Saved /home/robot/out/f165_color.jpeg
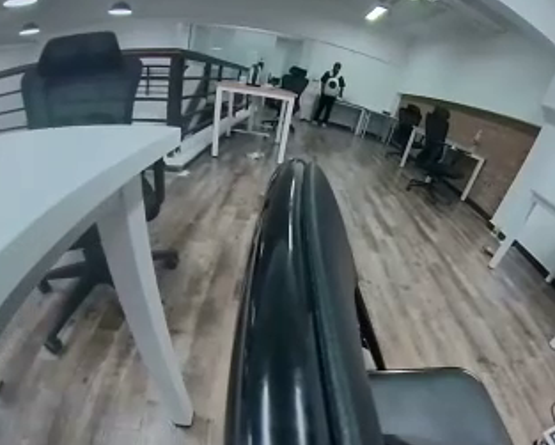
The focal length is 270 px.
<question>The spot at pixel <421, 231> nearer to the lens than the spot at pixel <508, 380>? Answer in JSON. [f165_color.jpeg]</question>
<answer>{"result": false}</answer>
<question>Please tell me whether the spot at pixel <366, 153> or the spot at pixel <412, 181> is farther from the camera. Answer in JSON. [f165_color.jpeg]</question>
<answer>{"result": "spot at pixel <366, 153>"}</answer>
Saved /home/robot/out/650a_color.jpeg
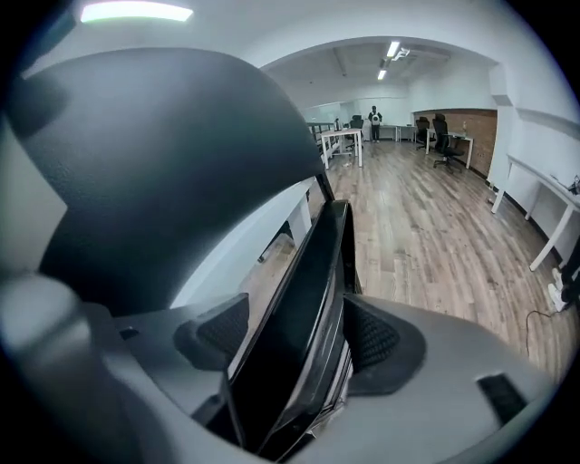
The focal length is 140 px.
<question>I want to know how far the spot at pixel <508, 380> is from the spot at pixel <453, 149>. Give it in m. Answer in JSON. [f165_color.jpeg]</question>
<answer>{"result_m": 3.43}</answer>
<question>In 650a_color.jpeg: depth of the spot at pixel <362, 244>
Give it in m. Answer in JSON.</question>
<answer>{"result_m": 1.01}</answer>
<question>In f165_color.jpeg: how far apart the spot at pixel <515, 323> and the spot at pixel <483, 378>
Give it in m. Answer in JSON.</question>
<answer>{"result_m": 0.72}</answer>
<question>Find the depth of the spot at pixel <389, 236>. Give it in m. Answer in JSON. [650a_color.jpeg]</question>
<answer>{"result_m": 1.00}</answer>
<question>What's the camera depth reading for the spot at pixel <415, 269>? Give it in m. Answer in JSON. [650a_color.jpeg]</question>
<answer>{"result_m": 0.72}</answer>
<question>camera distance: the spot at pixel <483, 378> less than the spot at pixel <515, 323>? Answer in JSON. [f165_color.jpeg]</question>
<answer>{"result": true}</answer>
